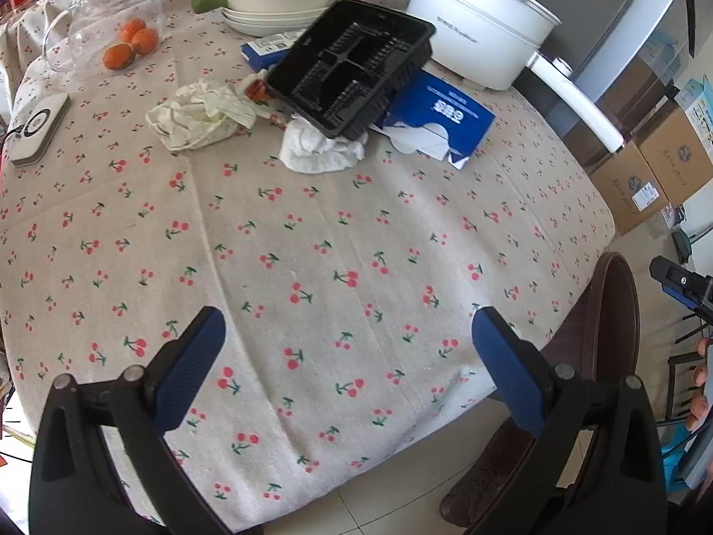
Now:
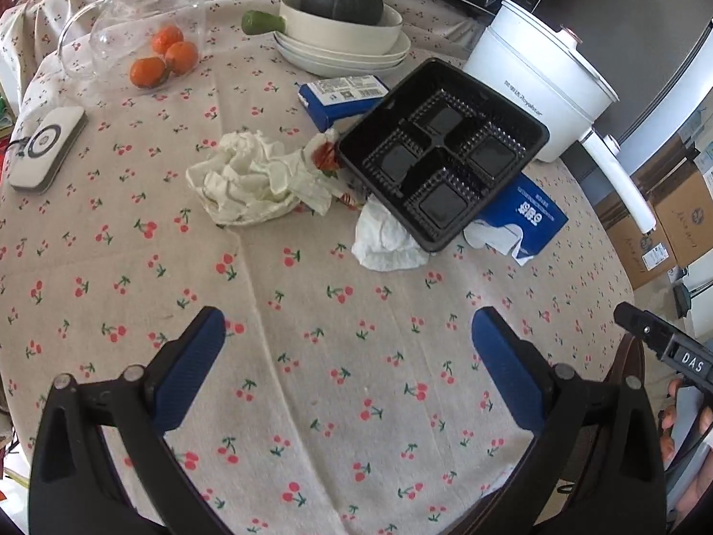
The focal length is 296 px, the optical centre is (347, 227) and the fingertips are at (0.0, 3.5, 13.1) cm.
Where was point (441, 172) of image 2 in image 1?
[353, 84]
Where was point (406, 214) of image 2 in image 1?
[322, 120]
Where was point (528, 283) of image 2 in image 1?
[469, 186]
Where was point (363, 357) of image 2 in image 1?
[290, 245]
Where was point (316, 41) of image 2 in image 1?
[255, 8]
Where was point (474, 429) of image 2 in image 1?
[418, 325]
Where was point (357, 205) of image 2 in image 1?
[284, 123]
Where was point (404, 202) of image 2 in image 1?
[323, 114]
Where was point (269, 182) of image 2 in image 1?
[204, 108]
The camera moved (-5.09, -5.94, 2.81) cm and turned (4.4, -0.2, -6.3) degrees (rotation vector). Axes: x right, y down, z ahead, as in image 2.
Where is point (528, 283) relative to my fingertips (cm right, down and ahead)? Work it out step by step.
Same point in image 1: (469, 186)
Lens distortion: too large to triangulate
Depth by eye ≈ 23.9 cm
Right of the camera ≈ 17.2 cm
Down from the camera ≈ 5.3 cm
Offset = (right, down, depth) − fingertips = (17.2, 5.3, 23.9) − (0.0, 3.5, 13.1) = (17.2, 1.8, 10.8) cm
Between the fingers? no
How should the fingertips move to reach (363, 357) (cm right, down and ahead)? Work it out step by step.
Same point in image 1: (290, 245)
Lens distortion: too large to triangulate
Depth by eye ≈ 17.5 cm
Right of the camera ≈ 1.0 cm
Down from the camera ≈ 8.3 cm
Offset = (right, down, depth) − fingertips = (1.0, 8.3, 17.5) − (0.0, 3.5, 13.1) = (1.0, 4.8, 4.4) cm
Between the fingers? no
